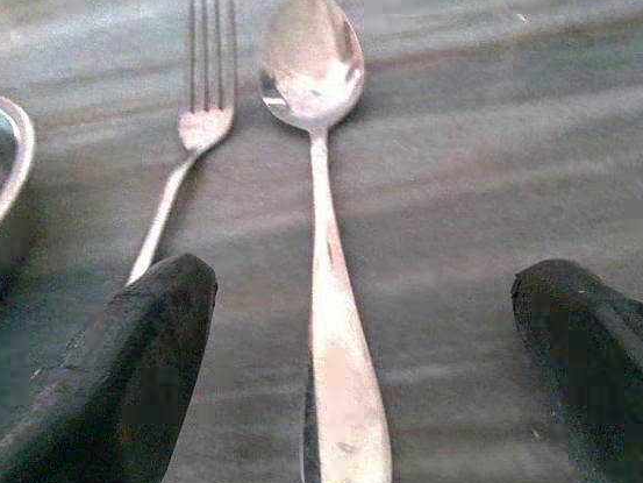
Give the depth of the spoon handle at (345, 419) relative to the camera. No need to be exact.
Looks like 0.10 m.
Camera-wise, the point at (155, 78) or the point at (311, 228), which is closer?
the point at (311, 228)
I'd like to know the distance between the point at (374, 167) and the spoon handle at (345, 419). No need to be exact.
approx 0.07 m
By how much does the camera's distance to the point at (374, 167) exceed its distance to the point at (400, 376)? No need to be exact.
0.04 m, approximately.
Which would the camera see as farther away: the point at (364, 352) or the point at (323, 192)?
The point at (323, 192), it's more distant.
